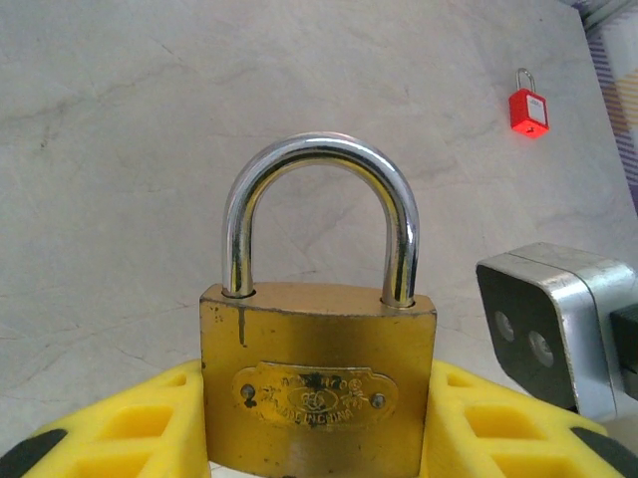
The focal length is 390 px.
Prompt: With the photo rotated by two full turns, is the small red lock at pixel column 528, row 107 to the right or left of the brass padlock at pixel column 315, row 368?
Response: right

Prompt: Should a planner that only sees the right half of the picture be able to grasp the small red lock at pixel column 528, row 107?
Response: yes

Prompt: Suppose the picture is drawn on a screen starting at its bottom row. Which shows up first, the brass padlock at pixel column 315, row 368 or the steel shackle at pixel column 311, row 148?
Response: the brass padlock

